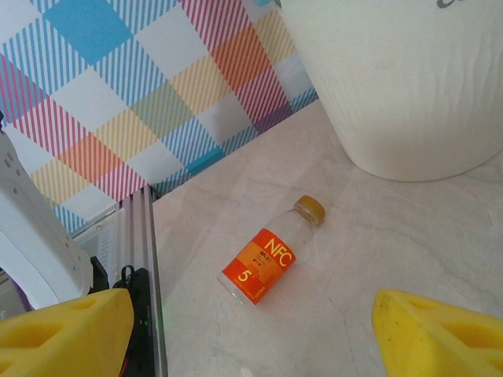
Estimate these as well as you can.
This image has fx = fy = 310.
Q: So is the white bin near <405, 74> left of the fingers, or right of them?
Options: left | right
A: right
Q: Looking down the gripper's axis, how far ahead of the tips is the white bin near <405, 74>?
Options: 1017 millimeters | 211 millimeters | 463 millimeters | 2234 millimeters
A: 211 millimeters
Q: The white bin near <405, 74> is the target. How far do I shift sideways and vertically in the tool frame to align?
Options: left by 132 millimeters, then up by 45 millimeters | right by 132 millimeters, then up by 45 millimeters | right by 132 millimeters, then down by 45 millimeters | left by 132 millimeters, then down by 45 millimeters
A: right by 132 millimeters, then up by 45 millimeters
